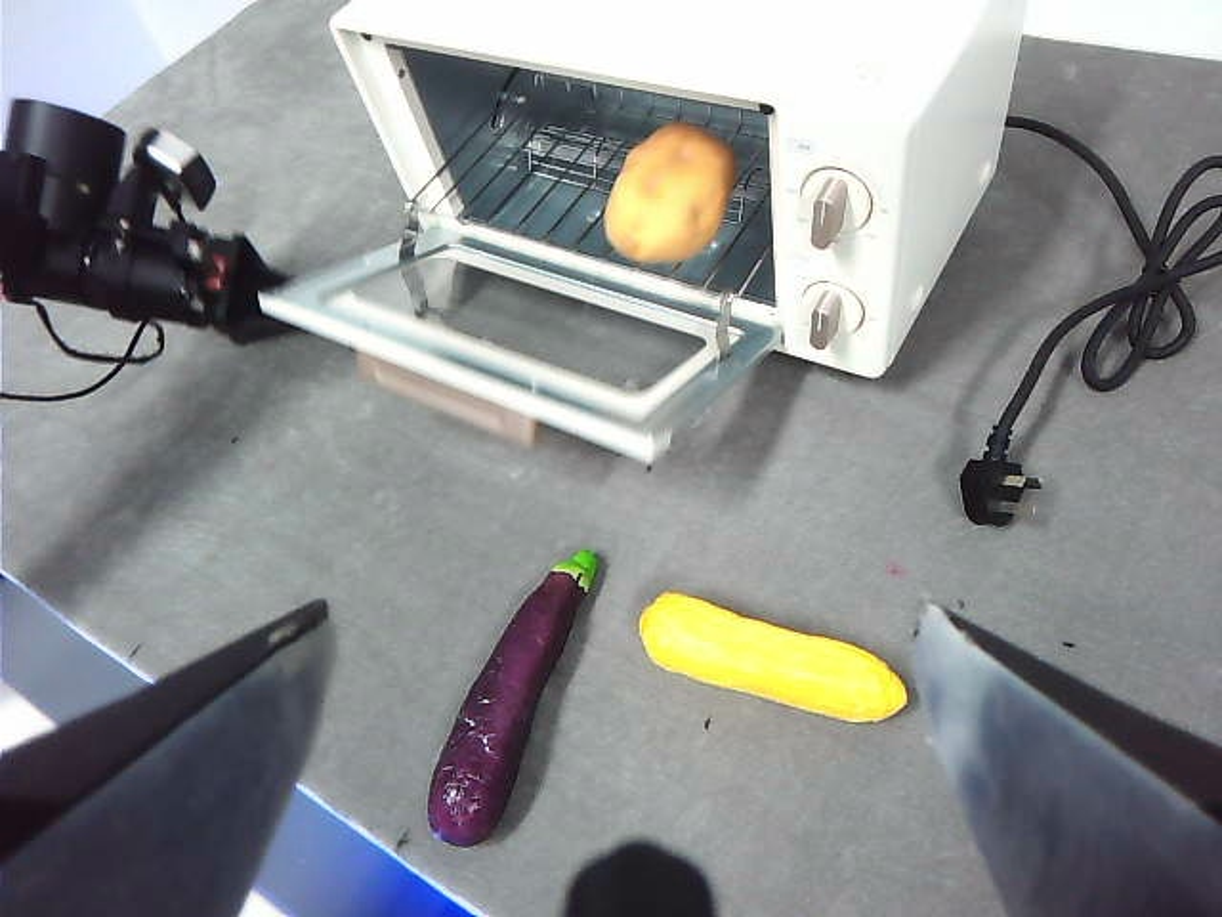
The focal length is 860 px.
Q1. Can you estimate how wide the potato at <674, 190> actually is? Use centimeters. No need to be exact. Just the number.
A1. 6

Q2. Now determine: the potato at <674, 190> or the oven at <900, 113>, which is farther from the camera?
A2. potato

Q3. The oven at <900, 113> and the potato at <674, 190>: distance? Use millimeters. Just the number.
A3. 134

